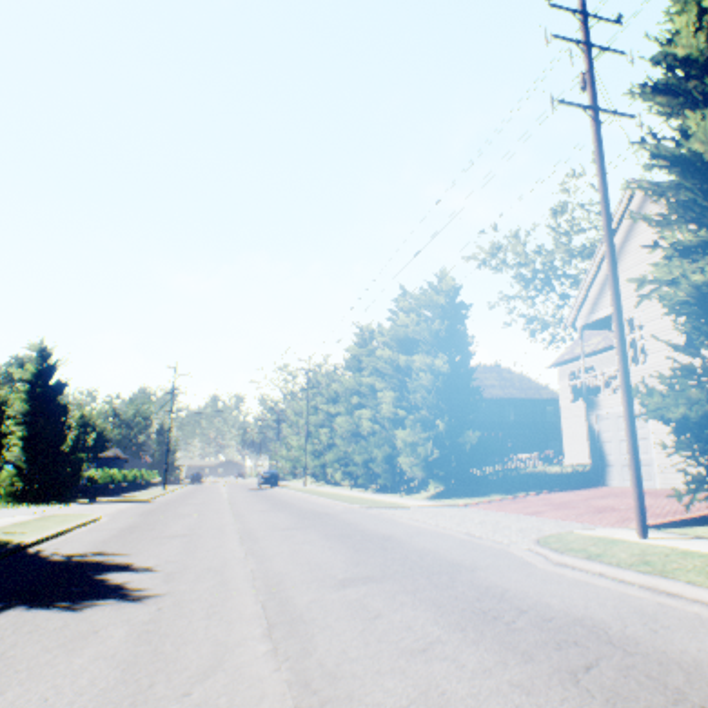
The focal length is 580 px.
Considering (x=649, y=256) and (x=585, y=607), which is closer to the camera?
(x=585, y=607)

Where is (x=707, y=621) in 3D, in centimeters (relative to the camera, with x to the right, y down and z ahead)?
(333, 250, 526)

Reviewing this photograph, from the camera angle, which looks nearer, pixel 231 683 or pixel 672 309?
pixel 231 683

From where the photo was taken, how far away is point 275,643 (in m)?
5.49

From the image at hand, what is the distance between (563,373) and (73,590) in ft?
101

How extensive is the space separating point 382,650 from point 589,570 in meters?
4.25

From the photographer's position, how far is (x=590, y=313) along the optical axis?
23.5m

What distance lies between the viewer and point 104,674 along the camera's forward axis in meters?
4.99

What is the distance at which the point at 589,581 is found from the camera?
7351mm

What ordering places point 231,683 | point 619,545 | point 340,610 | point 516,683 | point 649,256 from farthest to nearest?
point 649,256
point 619,545
point 340,610
point 231,683
point 516,683

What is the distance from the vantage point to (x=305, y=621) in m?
6.19

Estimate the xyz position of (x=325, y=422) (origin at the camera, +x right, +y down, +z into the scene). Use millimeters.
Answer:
(-2079, 5913, 54103)

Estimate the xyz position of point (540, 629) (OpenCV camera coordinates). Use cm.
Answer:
(174, 250, 537)

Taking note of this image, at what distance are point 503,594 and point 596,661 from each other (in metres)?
2.52

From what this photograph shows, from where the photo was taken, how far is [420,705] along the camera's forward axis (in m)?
3.87

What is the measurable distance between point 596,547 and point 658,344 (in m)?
12.7

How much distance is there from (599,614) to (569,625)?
21.7 inches

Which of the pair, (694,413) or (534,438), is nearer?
(694,413)

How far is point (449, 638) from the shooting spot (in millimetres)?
5272

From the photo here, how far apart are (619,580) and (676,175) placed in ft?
27.4

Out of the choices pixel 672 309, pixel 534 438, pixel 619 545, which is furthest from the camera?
pixel 534 438

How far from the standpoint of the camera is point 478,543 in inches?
441

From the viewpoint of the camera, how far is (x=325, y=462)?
175 feet
